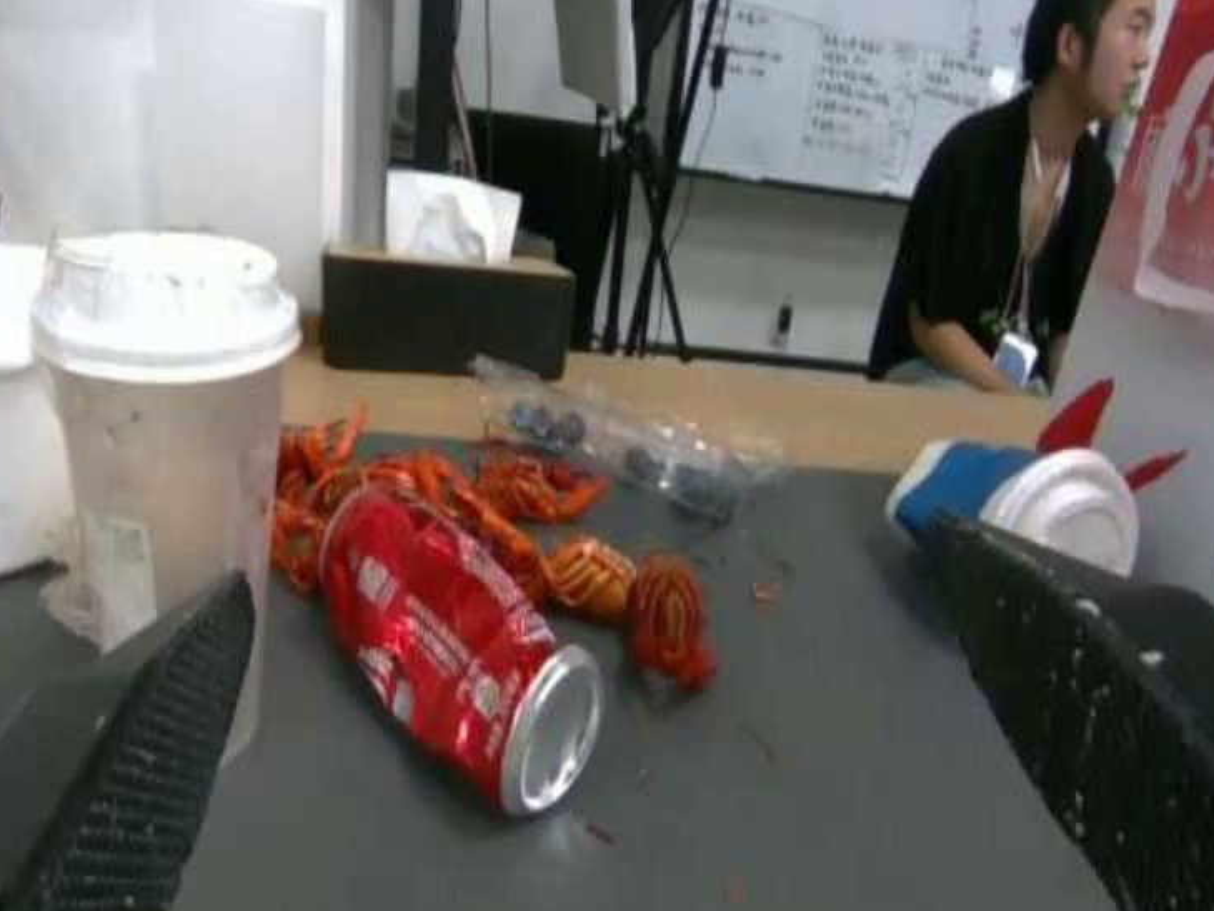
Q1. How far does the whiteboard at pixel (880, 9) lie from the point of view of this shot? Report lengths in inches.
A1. 99.1 in

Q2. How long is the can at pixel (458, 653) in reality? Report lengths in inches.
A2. 5.6 in

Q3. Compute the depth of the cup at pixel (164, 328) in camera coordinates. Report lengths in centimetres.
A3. 24.8 cm

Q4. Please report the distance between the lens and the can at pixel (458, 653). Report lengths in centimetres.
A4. 31.9 cm

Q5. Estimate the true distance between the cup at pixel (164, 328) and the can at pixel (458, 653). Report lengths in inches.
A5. 5.5 in

